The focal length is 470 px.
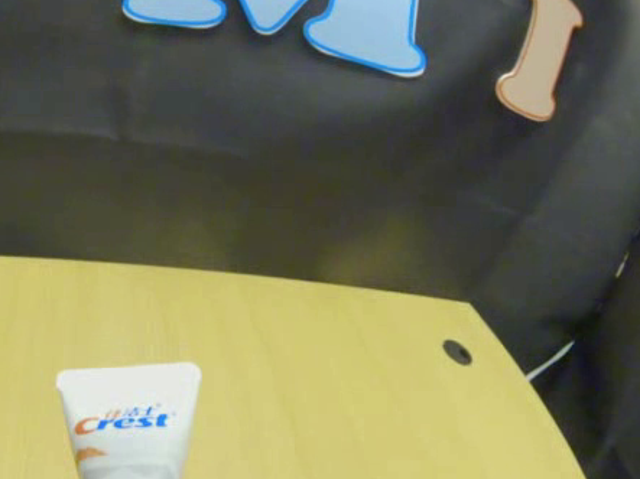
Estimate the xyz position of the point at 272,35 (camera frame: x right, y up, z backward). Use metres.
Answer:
(-0.032, 0.309, -0.558)

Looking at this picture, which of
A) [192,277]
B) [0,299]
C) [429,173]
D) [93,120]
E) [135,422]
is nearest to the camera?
[135,422]

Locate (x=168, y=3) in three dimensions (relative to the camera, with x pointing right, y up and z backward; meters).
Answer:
(-0.148, 0.354, -0.499)

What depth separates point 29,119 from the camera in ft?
1.630

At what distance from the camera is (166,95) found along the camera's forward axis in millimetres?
556

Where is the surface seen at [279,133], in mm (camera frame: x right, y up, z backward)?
(-46, 167, -628)

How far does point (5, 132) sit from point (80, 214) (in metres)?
0.174

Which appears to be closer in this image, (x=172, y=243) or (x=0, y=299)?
(x=0, y=299)

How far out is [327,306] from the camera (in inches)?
27.42

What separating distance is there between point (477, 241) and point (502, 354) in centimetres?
23.1

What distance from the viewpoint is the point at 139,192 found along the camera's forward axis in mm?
599

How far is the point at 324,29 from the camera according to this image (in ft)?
1.869

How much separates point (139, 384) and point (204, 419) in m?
0.317

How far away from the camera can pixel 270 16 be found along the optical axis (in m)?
0.544

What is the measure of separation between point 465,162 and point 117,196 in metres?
0.554

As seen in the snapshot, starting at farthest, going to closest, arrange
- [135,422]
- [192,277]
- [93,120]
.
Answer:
[192,277]
[93,120]
[135,422]

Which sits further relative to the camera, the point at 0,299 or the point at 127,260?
the point at 127,260

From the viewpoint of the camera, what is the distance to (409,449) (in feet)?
1.570

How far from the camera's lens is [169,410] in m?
0.125

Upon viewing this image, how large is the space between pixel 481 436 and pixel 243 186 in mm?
510

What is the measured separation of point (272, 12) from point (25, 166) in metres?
0.412

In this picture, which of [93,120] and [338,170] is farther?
[338,170]

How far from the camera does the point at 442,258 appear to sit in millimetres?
836
